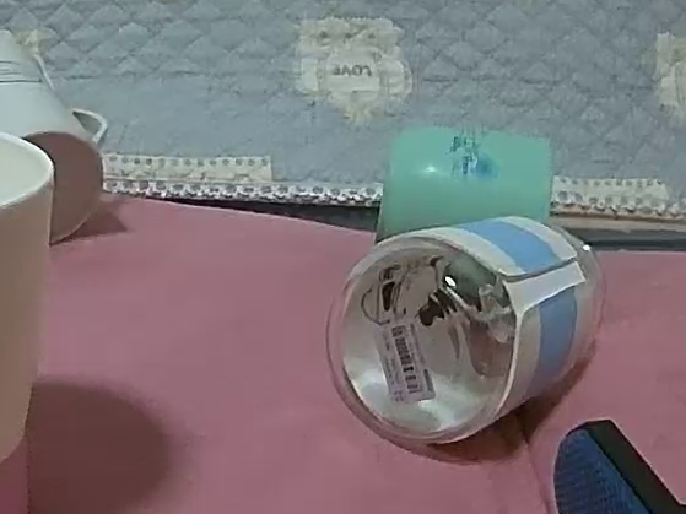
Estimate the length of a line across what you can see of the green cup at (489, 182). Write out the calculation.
Real size ≈ 8.8 cm
Opposite edges: (385, 182), (551, 182)
Size in the image = 551 - 385 = 166 px
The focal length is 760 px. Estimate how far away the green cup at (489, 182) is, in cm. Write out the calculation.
Depth = focal length × real size / size in the image = 760 × 8.8 / 166 = 40.3 cm
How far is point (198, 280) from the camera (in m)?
0.367
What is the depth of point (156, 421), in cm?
25.5
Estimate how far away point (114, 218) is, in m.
0.431
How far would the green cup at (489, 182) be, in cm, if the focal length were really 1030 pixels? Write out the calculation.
Depth = focal length × real size / size in the image = 1030 × 8.8 / 166 = 54.6 cm
